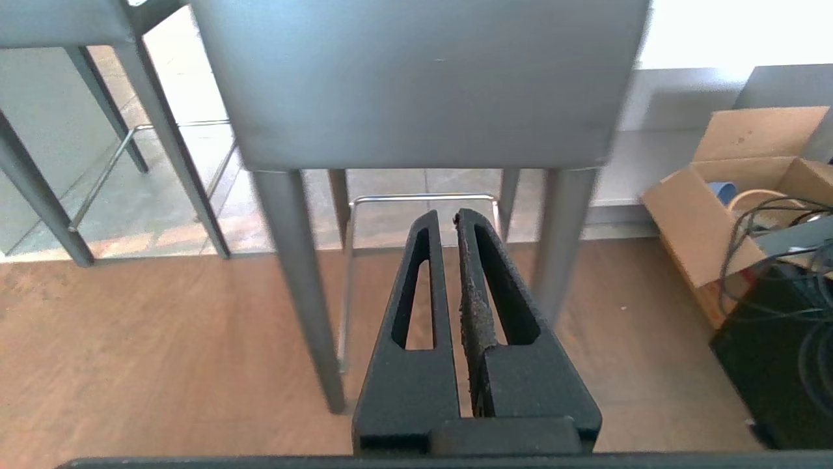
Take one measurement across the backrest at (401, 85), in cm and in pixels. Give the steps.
Actual size ≈ 35.1 cm
Endpoints: (218, 85), (627, 85)
Size in pixels = 627 - 218 = 409 px
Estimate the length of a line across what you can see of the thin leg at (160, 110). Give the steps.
Actual size ≈ 43.9 cm
Endpoints: (127, 43), (222, 233)
Size in pixels = √((222 - 127)² + (233 - 43)²) = 212 px
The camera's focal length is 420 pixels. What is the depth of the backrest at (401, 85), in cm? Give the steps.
Depth = focal length · actual size / size in pixels = 420 · 35.1 / 409 = 36.0 cm
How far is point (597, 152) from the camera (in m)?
0.401
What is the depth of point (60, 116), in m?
1.226
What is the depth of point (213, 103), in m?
1.650
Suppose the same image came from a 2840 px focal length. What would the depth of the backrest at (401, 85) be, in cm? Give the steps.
Depth = focal length · actual size / size in pixels = 2840 · 35.1 / 409 = 243.7 cm
